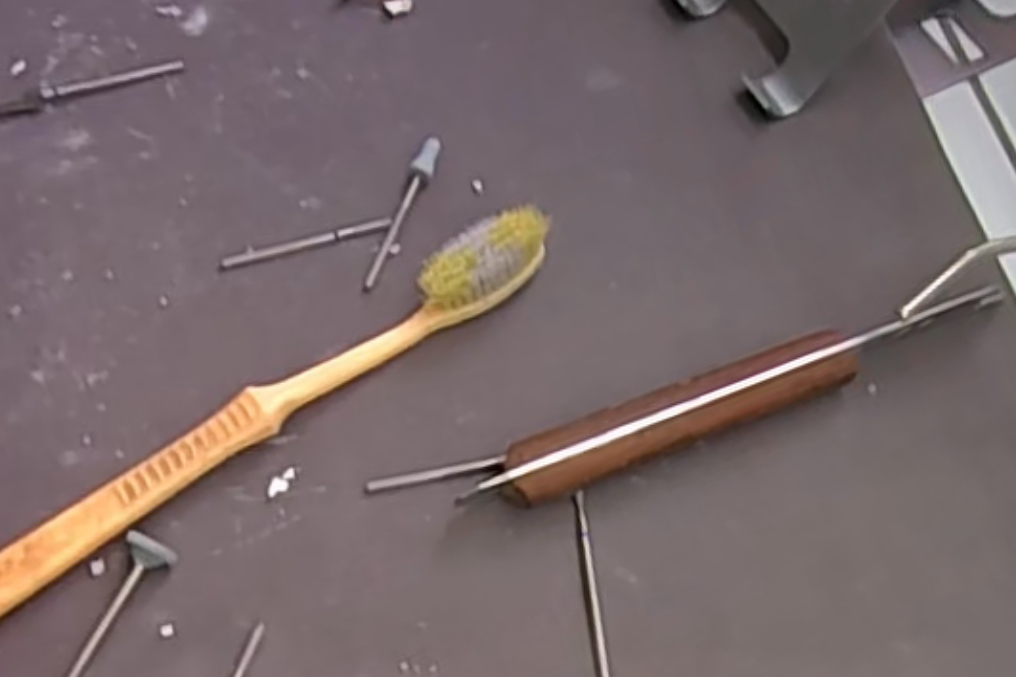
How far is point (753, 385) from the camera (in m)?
0.258
